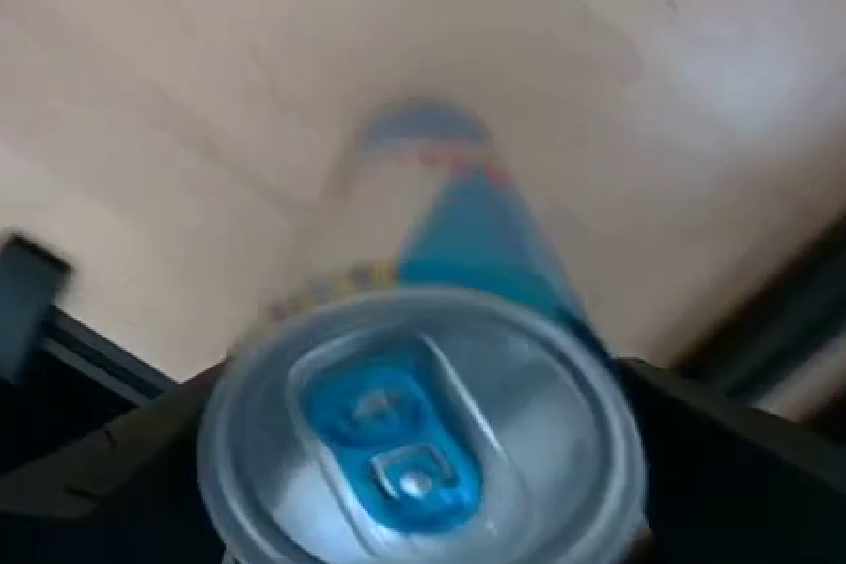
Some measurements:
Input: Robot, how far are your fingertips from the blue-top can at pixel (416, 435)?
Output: 0.022 metres
